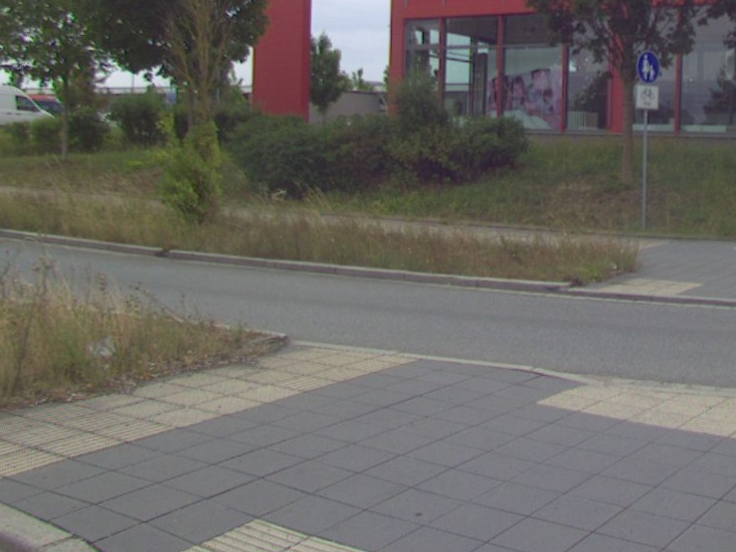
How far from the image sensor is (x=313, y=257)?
538 inches

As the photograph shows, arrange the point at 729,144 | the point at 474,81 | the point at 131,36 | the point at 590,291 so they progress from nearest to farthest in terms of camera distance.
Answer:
the point at 590,291 → the point at 729,144 → the point at 131,36 → the point at 474,81

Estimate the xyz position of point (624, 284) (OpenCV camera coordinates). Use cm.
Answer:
(292, 12, 1121)

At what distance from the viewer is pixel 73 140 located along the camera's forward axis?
36.0 meters

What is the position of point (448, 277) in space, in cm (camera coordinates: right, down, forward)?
(97, 3, 1195)

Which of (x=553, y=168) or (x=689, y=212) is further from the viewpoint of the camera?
(x=553, y=168)

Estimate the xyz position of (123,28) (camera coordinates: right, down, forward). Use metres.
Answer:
(-5.93, -5.96, 25.45)

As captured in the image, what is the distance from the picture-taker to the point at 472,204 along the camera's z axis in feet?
67.3

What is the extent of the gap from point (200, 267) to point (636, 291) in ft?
19.8

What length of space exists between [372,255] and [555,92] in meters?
16.9

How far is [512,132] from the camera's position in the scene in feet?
73.7

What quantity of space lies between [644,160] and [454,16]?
9756 millimetres

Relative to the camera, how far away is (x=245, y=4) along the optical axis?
26.4m

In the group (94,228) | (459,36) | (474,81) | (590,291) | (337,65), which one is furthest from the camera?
(337,65)

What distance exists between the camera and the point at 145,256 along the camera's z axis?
1529 centimetres

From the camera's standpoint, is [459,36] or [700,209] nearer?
[700,209]

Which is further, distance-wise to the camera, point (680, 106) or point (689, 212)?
point (680, 106)

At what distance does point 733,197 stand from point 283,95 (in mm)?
20096

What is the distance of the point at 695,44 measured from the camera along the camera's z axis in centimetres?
1950

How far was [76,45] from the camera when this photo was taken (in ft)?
97.2

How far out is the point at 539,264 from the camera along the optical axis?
12106 millimetres

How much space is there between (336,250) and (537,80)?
17.0 meters

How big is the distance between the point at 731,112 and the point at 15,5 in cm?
1993
